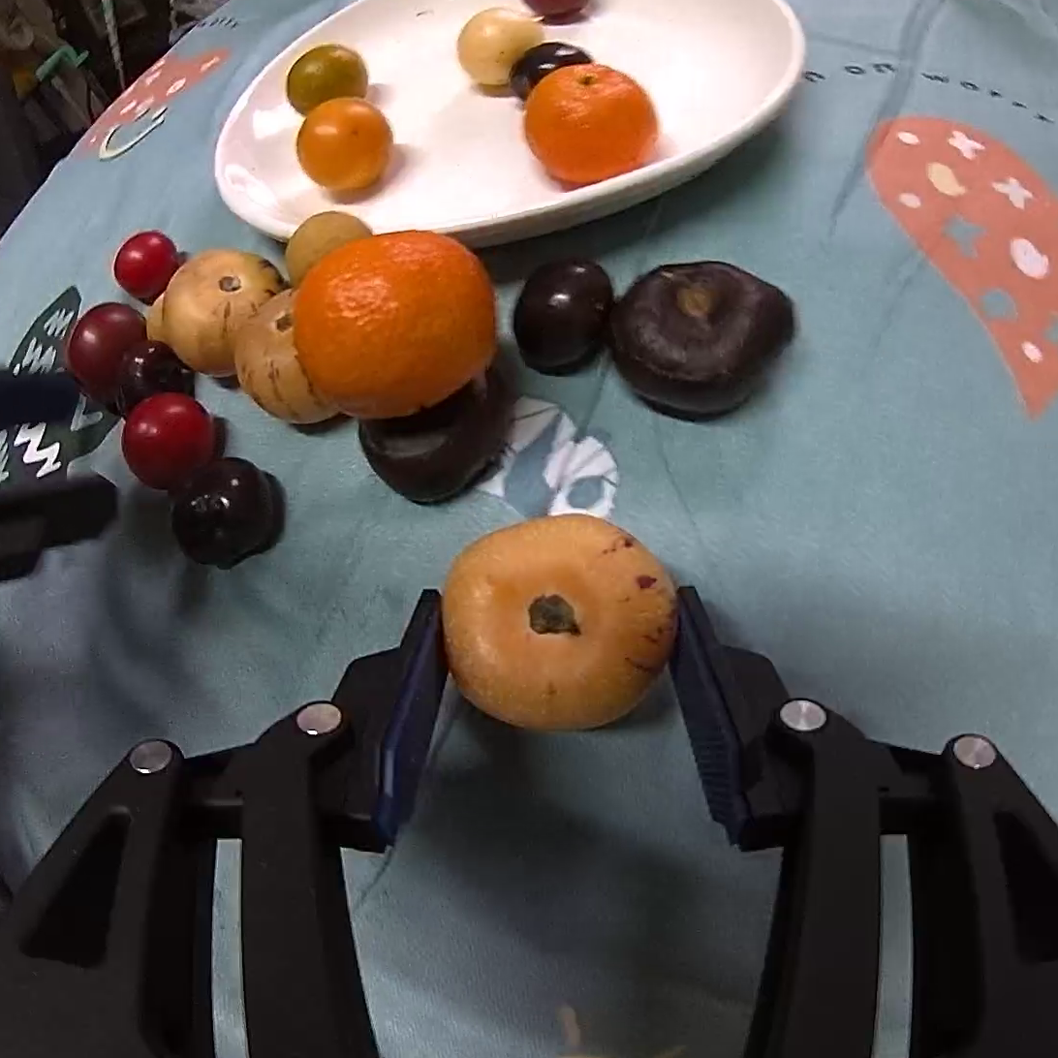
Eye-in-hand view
Question: If things can only be pushed leftward in the camera's view, which of the orange at pixel (395, 317) or the tan fruit at pixel (218, 291) should be pushed to widen the gap between them?
Answer: The tan fruit

Question: If a ripple spread out evenly in all directions from the camera, which object would it pass first, the orange at pixel (395, 317) or the tan fruit at pixel (218, 291)?
Answer: The orange

Question: Does the tan fruit at pixel (218, 291) sit sideways between the dark fruit at pixel (568, 299) and the image's left edge?
Answer: Yes

